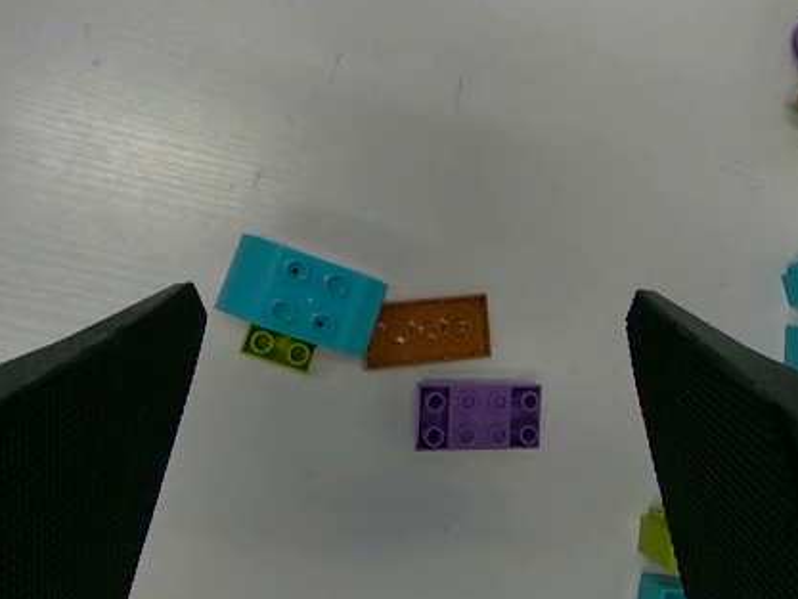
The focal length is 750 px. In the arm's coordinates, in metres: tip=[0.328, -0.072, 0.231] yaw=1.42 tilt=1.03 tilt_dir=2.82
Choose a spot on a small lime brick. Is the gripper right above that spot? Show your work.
Small lime brick: pixel (655, 546)
Where the gripper would land: (324, 300)
Offset right in the image ≈ 0.186 m
Offset up in the image ≈ -0.126 m
Image right, in the arm's axes = (cos(yaw), sin(yaw)) = (cos(1.42), sin(1.42)) = (0.150, 0.989)
Image up, in the arm's axes = (-sin(yaw), cos(yaw)) = (-0.989, 0.150)
Move = offset right * image right + offset up * image up = 0.186 * (0.150, 0.989) + (-0.126) * (-0.989, 0.150) = (0.153, 0.165) m
Target = tip + move = (0.328, -0.072) + (0.153, 0.165) = (0.481, 0.093) m
Length of the move = sqrt(0.153^2 + 0.165^2) = 0.225 m
Lined up (within 0.02 m)? 0.225 >= 0.02, so no
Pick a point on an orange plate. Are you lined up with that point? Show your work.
Orange plate: pixel (446, 330)
Where the gripper would land: (324, 300)
Offset right in the image ≈ 0.068 m
Offset up in the image ≈ -0.014 m
Image right, in the arm's axes = (cos(yaw), sin(yaw)) = (cos(1.42), sin(1.42)) = (0.150, 0.989)
Image up, in the arm's axes = (-sin(yaw), cos(yaw)) = (-0.989, 0.150)
Move = offset right * image right + offset up * image up = 0.068 * (0.150, 0.989) + (-0.014) * (-0.989, 0.150) = (0.024, 0.065) m
Target = tip + move = (0.328, -0.072) + (0.024, 0.065) = (0.352, -0.007) m
Length of the move = sqrt(0.024^2 + 0.065^2) = 0.069 m
Lined up (within 0.02 m)? 0.069 >= 0.02, so no
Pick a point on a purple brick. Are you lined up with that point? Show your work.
Purple brick: pixel (464, 412)
Where the gripper would land: (324, 300)
Offset right in the image ≈ 0.076 m
Offset up in the image ≈ -0.052 m
Image right, in the arm's axes = (cos(yaw), sin(yaw)) = (cos(1.42), sin(1.42)) = (0.150, 0.989)
Image up, in the arm's axes = (-sin(yaw), cos(yaw)) = (-0.989, 0.150)
Move = offset right * image right + offset up * image up = 0.076 * (0.150, 0.989) + (-0.052) * (-0.989, 0.150) = (0.063, 0.067) m
Target = tip + move = (0.328, -0.072) + (0.063, 0.067) = (0.391, -0.005) m
Length of the move = sqrt(0.063^2 + 0.067^2) = 0.092 m
Lined up (within 0.02 m)? 0.092 >= 0.02, so no
